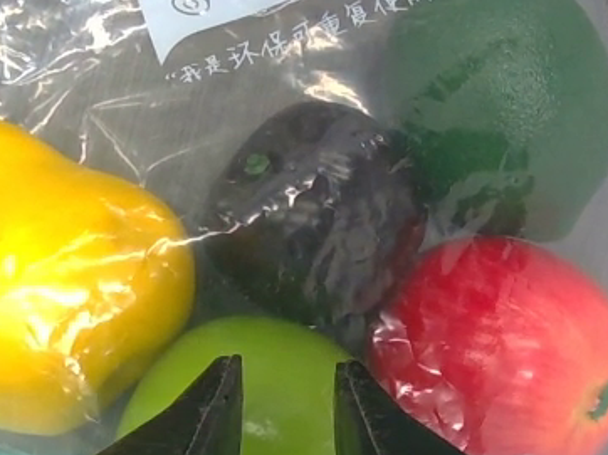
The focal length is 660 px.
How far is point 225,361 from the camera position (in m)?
0.14

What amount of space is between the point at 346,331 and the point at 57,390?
0.08 m

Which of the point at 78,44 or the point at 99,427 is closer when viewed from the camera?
the point at 99,427

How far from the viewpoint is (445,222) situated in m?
0.20

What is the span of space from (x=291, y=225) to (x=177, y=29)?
0.06 metres

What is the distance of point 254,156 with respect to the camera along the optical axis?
18.2 centimetres

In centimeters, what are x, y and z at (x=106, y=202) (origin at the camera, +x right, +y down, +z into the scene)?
(-5.0, -0.6, 16.7)

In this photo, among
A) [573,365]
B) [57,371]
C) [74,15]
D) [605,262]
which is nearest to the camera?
[57,371]

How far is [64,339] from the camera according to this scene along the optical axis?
0.15 meters

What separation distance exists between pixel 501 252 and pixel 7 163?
0.455 feet

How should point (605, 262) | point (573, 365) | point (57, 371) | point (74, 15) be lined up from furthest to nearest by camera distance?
point (605, 262) > point (74, 15) > point (573, 365) > point (57, 371)

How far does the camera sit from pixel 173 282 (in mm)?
170

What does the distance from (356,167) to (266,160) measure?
25 millimetres

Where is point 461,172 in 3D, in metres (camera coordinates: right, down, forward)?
(0.045, -0.016, 0.193)

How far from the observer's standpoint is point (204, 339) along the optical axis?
172 mm

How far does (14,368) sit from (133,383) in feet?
0.10

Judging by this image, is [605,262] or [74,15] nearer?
[74,15]

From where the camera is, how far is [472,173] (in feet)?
0.63

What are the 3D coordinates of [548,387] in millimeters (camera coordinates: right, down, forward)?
(67, 44, 177)

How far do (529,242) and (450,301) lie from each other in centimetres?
3.5

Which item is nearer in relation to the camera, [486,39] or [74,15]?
[486,39]

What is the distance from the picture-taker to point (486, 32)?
0.613 feet

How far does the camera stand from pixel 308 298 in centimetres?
18.2
